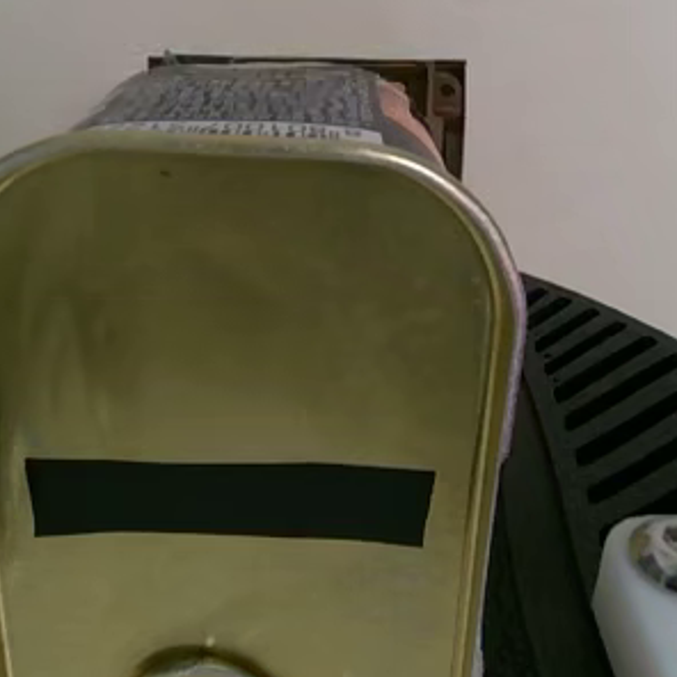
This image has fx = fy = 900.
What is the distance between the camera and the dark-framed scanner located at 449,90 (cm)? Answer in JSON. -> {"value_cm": 16.0}
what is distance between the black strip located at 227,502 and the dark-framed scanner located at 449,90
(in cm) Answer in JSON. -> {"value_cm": 9.0}
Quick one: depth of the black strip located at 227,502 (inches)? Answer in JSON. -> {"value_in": 3.8}
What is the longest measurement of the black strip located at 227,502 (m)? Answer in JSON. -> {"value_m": 0.042}
